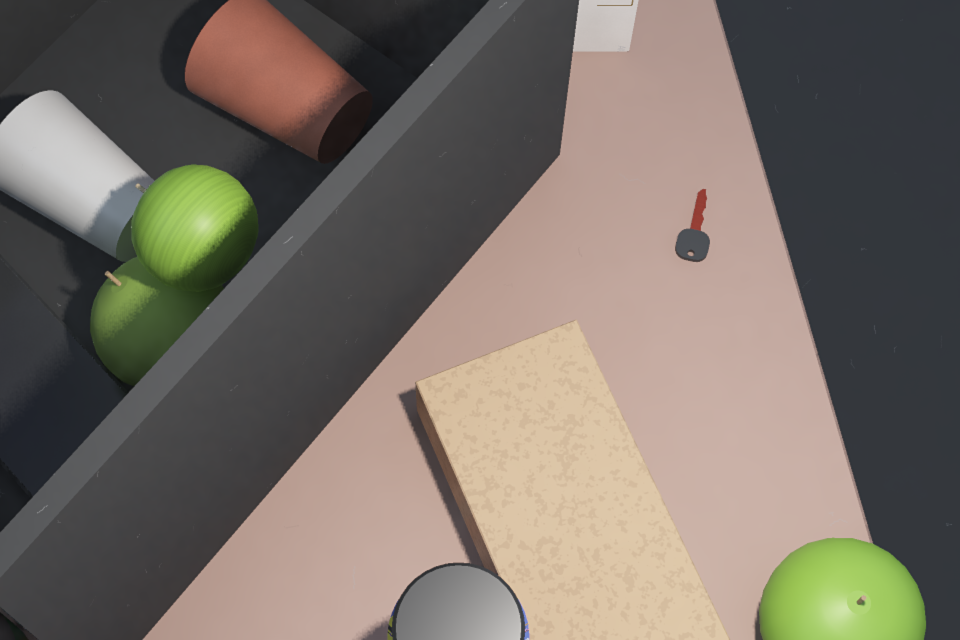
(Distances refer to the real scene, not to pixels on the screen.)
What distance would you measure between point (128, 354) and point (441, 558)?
198 millimetres

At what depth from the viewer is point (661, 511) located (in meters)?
0.83

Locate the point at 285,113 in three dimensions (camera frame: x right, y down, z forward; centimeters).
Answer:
(-10.9, -11.6, 91.0)

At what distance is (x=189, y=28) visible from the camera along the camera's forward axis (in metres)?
0.99

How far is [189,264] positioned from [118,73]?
0.22 meters

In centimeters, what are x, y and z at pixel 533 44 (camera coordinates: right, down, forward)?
(2.6, -13.5, 79.7)

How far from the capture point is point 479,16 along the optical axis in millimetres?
744

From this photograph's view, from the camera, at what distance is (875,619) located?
0.79 meters

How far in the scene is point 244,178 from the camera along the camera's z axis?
953mm

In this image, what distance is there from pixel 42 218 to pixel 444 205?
10.18 inches

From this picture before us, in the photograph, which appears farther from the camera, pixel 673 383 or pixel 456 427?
pixel 673 383

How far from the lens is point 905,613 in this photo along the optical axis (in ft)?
2.60

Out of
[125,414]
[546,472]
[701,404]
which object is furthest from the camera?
[701,404]

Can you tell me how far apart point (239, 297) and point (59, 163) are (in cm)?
24.9

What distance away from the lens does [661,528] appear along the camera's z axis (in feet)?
2.72

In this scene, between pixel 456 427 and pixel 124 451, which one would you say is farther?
pixel 456 427

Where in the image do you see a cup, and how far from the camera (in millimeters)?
[70,172], 887 millimeters

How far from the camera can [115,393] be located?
892 millimetres
